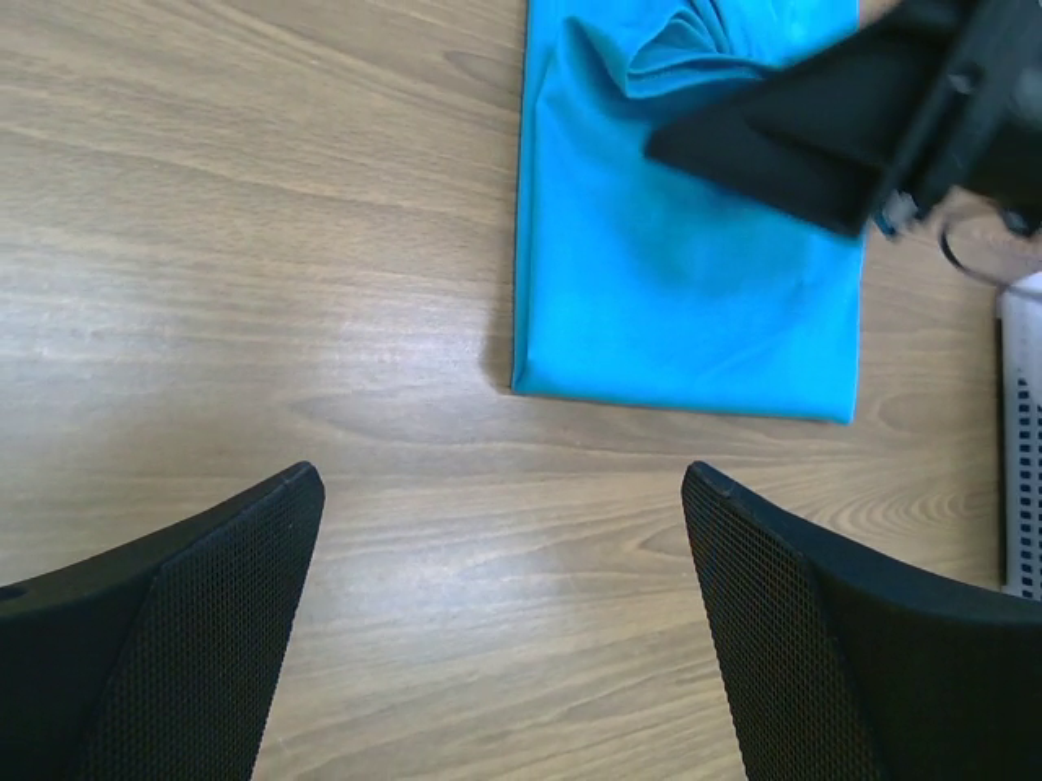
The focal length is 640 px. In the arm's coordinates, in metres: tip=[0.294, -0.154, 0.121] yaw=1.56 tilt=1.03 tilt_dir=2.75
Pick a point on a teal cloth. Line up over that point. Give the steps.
Teal cloth: at (671, 292)
Where the gripper would land: (358, 459)
Offset right in the picture ≈ 0.147 m
Offset up in the picture ≈ 0.077 m
Picture right, in the arm's axes = (cos(yaw), sin(yaw)) = (cos(1.56), sin(1.56)) = (0.011, 1.000)
Picture up, in the arm's axes = (-sin(yaw), cos(yaw)) = (-1.000, 0.011)
Move = offset right × picture right + offset up × picture up = 0.147 × (0.011, 1.000) + 0.077 × (-1.000, 0.011) = (-0.075, 0.148) m
New position = tip + move = (0.294, -0.154) + (-0.075, 0.148) = (0.219, -0.006) m
Length of the move = √((-0.075)² + 0.148²) = 0.166 m
Lined up before moving (within 0.02 m)? 0.166 ≥ 0.02, so no
